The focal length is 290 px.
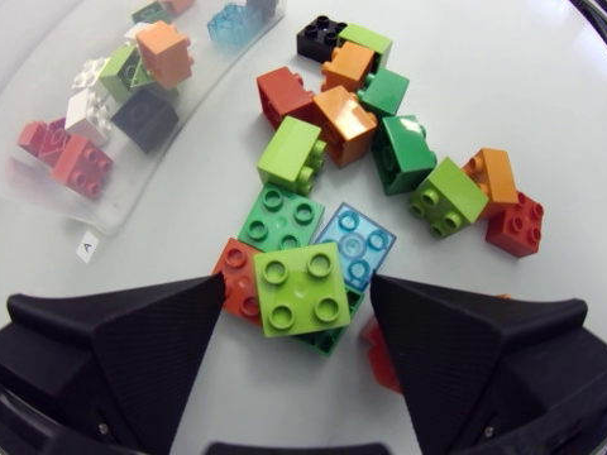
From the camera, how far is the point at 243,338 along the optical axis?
136 millimetres

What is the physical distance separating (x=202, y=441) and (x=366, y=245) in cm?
14.0

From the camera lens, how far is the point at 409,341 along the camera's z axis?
0.251 feet

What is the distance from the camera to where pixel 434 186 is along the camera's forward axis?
124 millimetres

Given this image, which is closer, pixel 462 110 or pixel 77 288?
pixel 77 288

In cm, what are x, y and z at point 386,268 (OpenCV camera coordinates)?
(4.3, 2.2, 14.5)

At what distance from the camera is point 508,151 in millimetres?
163

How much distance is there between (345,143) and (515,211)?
0.107 m

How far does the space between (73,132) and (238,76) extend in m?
0.125

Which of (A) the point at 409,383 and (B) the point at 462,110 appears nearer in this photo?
(A) the point at 409,383

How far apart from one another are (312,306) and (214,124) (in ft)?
0.426

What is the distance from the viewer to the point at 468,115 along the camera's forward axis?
16.9cm

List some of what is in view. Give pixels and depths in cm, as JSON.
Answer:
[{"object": "lime green brick", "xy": [309, 271], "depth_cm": 10.0}]

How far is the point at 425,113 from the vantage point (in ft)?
0.555

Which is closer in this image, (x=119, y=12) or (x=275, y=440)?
(x=119, y=12)

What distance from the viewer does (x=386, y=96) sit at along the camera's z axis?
0.136 meters

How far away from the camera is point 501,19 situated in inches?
8.28

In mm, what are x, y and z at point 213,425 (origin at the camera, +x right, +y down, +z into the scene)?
(-48, 109, 123)
